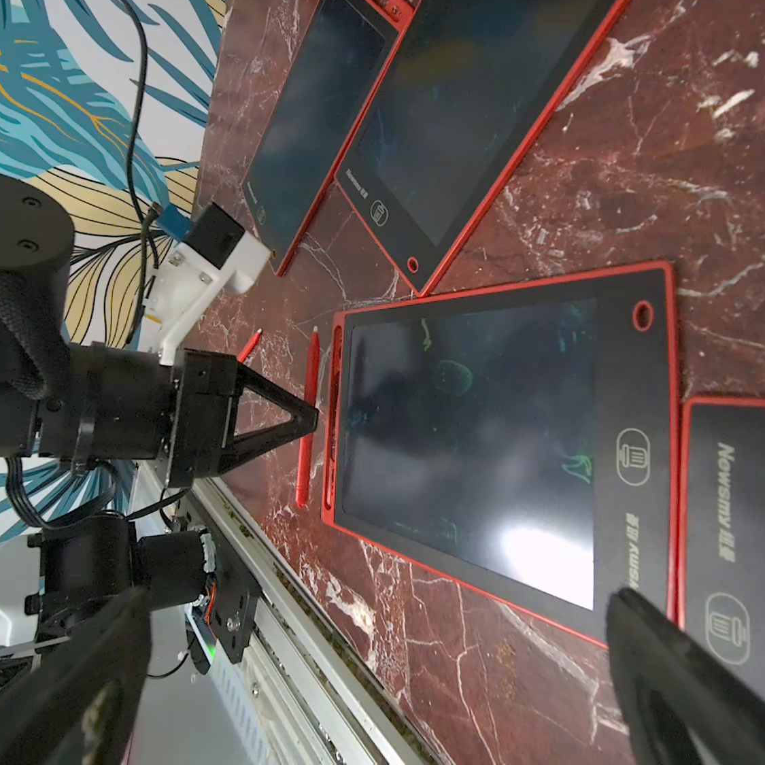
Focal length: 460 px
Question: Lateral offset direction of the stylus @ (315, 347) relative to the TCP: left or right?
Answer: left

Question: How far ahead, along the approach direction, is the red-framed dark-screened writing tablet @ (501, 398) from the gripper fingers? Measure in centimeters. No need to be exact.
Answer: 13

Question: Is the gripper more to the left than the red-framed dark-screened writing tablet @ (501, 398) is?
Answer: yes

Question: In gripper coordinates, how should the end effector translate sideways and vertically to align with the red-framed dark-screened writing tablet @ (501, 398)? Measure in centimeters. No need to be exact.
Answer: 6 to the right / 3 down

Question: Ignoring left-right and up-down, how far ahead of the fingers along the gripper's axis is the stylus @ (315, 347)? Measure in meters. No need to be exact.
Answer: 0.26

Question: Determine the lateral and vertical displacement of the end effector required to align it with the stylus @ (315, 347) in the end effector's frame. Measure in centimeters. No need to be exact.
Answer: 5 to the left / 7 down

